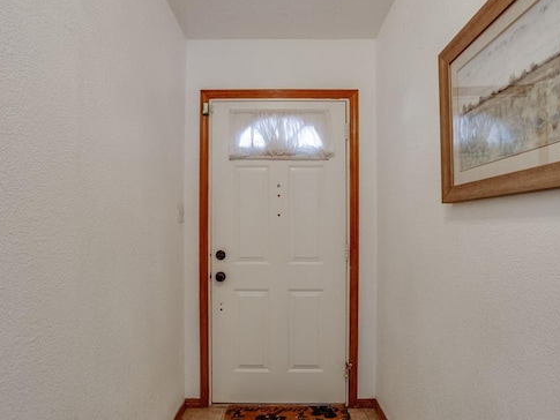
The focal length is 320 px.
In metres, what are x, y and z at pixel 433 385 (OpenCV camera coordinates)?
(0.64, 0.74, 1.34)

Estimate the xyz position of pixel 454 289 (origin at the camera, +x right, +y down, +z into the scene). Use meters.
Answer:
(0.64, 0.29, 1.19)

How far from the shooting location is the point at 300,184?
2184 millimetres

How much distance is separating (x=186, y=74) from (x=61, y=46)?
1.36 m

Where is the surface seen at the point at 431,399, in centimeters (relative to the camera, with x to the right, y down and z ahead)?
(64, 81, 135)

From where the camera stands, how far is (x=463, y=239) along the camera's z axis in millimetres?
1137

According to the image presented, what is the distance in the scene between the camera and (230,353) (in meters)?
2.15

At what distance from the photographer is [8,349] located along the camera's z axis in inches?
29.0

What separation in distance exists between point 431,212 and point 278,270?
1.09 meters

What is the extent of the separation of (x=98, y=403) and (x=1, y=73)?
1.04 m

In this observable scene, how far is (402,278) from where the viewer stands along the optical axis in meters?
1.71

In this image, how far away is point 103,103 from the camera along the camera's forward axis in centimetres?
116

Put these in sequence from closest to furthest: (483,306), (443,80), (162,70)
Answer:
(483,306) → (443,80) → (162,70)

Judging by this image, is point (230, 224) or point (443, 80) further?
point (230, 224)

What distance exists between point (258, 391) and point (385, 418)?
2.65ft

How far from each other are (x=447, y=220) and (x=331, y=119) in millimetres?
1194

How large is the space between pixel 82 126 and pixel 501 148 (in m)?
1.26

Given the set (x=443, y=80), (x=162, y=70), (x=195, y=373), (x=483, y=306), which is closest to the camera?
(x=483, y=306)

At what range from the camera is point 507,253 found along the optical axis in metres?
0.91

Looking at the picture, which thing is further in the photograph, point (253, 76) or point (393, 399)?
point (253, 76)

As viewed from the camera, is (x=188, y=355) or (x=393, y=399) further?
(x=188, y=355)

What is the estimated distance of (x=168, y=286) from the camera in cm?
182

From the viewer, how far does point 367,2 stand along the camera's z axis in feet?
6.21
